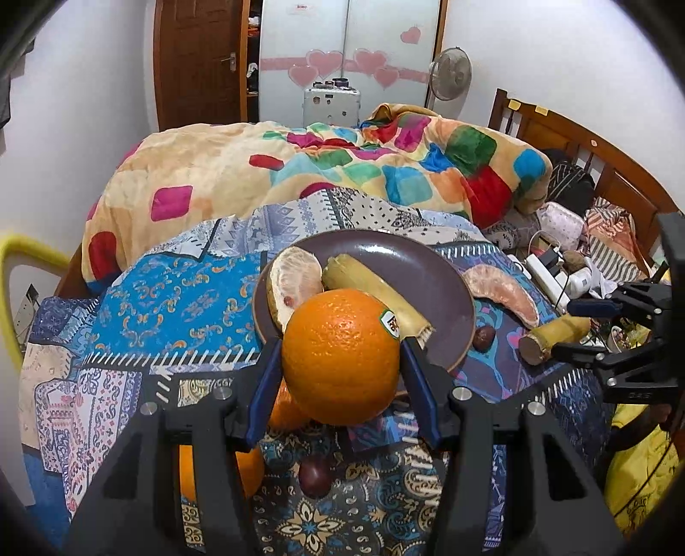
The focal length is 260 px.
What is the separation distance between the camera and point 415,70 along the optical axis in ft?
5.258

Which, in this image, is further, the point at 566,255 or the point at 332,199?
the point at 566,255

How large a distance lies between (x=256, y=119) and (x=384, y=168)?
1626mm

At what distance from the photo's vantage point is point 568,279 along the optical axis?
50.7 cm

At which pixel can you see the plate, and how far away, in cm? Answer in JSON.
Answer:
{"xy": [385, 257], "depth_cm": 28.1}

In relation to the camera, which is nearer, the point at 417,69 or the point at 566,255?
the point at 566,255

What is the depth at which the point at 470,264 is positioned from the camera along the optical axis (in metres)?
0.300

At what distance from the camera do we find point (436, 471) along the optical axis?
132mm

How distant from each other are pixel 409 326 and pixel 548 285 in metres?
0.599

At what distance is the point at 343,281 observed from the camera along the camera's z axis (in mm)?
214

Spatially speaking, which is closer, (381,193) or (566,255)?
(381,193)

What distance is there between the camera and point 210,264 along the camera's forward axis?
0.853 feet

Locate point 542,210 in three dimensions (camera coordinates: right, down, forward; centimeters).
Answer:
(75.0, -24.6, 76.2)

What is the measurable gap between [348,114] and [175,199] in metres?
1.403

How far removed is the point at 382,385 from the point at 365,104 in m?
2.154

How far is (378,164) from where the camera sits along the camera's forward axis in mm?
583

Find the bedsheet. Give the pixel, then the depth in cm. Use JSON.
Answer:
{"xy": [171, 291], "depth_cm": 23.0}

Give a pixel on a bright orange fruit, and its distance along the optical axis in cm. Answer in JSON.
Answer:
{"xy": [341, 357], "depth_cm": 9.4}

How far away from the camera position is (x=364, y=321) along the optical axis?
102 mm

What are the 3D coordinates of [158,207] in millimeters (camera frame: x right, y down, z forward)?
(-370, -137, 416)
